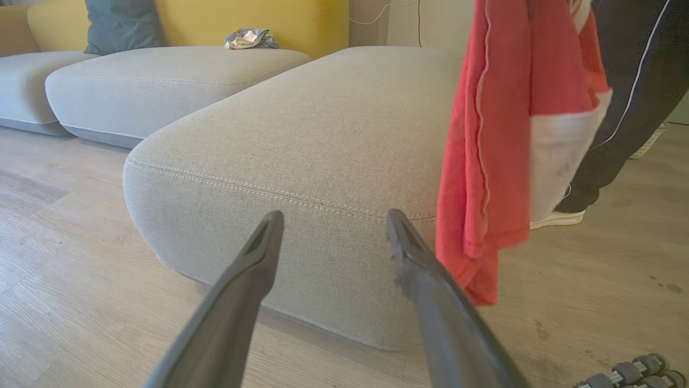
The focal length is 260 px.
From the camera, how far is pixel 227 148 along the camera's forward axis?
38.4 centimetres

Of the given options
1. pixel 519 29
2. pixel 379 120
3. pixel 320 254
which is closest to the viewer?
pixel 519 29

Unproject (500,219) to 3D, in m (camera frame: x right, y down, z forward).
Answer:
(0.145, 0.031, 0.241)

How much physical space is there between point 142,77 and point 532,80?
1.084 meters

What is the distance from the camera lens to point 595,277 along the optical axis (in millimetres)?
609

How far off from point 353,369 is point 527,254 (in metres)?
0.530

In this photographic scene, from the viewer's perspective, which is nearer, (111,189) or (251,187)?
(251,187)

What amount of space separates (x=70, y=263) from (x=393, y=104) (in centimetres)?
89.3

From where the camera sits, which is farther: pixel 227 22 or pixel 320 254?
pixel 227 22

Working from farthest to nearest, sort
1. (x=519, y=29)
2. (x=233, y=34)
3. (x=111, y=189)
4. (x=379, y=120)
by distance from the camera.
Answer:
(x=233, y=34), (x=111, y=189), (x=379, y=120), (x=519, y=29)

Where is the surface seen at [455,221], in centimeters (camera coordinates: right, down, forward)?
(10.5, 3.3, 24.6)

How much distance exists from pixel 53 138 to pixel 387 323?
1838 millimetres

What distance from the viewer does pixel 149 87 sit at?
2.807ft

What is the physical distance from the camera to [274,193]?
0.331 m

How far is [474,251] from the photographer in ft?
0.783

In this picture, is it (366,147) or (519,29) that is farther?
(366,147)

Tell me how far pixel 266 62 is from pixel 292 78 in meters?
0.333

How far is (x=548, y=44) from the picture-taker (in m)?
0.201

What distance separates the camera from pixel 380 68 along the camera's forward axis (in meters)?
0.698

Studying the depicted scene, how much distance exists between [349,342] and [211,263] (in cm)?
29.5

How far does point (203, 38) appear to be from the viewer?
4.196 ft

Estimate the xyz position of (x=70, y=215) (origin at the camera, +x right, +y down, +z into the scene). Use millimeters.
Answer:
(-865, 94, 807)

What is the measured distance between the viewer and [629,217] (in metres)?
0.764
